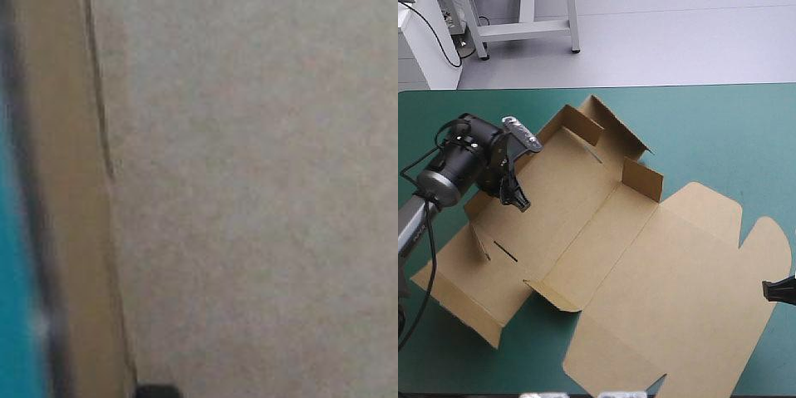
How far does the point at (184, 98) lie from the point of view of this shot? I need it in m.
That's 0.23 metres.

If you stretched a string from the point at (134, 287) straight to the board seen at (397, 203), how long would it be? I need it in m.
Approximately 0.08 metres.

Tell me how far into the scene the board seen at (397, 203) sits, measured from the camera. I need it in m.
Close to 0.23 metres.

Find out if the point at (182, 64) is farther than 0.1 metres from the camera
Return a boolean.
true

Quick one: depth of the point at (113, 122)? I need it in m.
It's about 0.24 metres away.

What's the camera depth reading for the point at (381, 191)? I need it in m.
0.23 metres, roughly.

